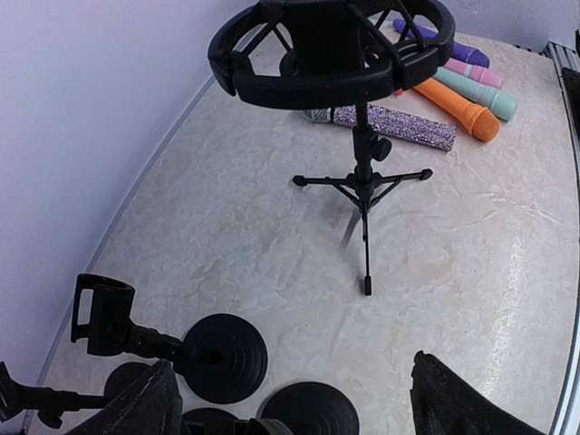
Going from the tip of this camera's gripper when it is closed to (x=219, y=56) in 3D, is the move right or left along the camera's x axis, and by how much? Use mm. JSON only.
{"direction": "left", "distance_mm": 28}

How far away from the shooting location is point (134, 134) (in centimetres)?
52.1

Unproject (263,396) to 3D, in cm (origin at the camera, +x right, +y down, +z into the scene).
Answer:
(-3.2, 20.6, 33.0)

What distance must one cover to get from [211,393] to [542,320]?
16.15 inches

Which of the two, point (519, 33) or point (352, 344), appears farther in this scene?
point (519, 33)

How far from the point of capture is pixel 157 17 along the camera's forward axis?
1.547 feet

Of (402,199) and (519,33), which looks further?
(519,33)

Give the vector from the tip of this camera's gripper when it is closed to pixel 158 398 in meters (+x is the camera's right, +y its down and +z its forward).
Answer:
(-0.040, 0.002, -0.015)

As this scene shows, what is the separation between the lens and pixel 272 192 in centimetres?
45.8

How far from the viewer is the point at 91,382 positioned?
373 millimetres

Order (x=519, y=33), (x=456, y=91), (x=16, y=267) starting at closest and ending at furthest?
(x=16, y=267) < (x=456, y=91) < (x=519, y=33)

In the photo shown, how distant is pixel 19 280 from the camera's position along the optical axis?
364mm

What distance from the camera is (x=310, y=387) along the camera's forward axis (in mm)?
317

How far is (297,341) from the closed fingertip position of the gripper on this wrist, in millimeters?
277

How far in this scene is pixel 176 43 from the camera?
1.754ft

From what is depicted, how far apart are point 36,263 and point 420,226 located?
0.569m

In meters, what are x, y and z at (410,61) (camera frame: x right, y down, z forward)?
(0.035, -0.047, 0.083)

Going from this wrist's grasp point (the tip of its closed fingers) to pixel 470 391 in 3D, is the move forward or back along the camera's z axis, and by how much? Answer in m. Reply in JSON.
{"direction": "back", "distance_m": 0.029}

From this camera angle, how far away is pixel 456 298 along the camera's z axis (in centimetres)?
33.5

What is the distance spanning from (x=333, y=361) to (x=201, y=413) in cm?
17.0

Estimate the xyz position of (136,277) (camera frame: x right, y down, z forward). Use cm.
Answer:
(-23.4, 9.0, 44.1)

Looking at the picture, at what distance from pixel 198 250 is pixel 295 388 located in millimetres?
231

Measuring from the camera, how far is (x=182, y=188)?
50.0cm

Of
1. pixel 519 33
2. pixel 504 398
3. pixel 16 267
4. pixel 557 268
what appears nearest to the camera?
pixel 504 398

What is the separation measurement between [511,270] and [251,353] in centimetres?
33.3

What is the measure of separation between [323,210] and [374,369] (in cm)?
21.3

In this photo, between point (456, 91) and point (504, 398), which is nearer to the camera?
point (504, 398)
